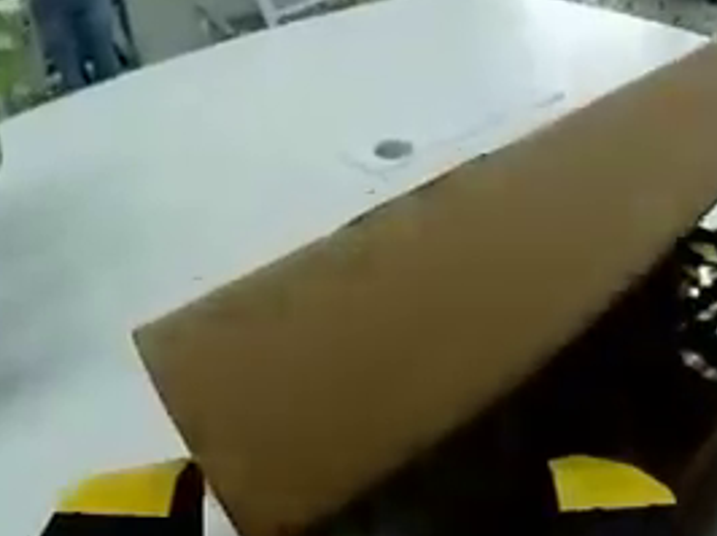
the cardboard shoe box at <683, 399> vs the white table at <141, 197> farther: The white table.
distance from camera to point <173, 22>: 114.5 inches.
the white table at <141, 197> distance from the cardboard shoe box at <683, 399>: 20.0 inches.
